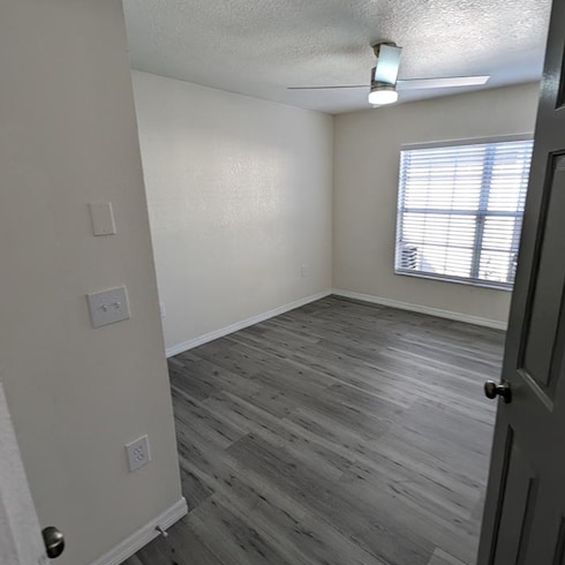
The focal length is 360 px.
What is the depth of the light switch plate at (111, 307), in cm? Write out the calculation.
Edges: (88, 310), (129, 301)
Actual size ~ 15.4 cm
Apparent size = sqrt((129 - 88)**2 + (310 - 301)**2) = 42 px
Distance = focal length * actual size / apparent size = 360 * 15.4 / 42 = 132.0 cm
